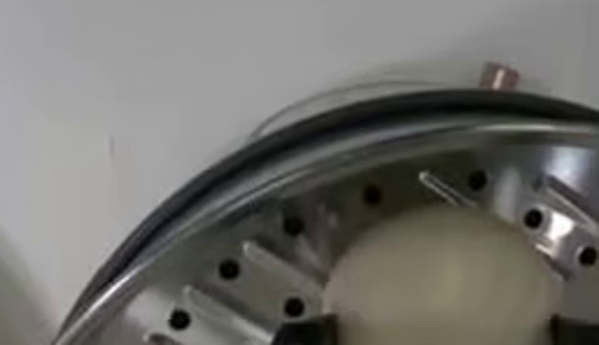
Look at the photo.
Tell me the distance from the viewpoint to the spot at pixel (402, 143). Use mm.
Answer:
184
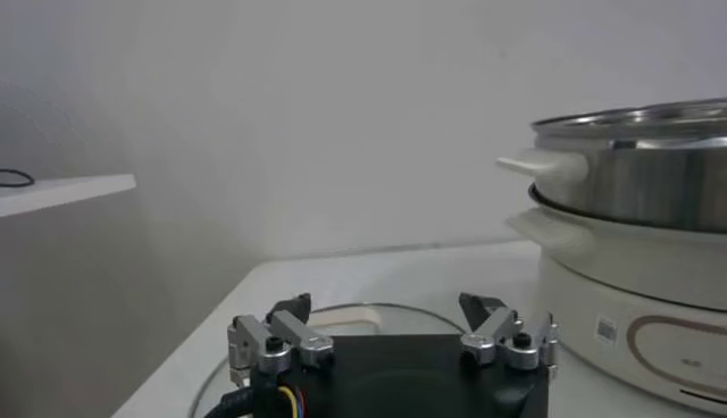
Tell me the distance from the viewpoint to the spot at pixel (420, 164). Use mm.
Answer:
669
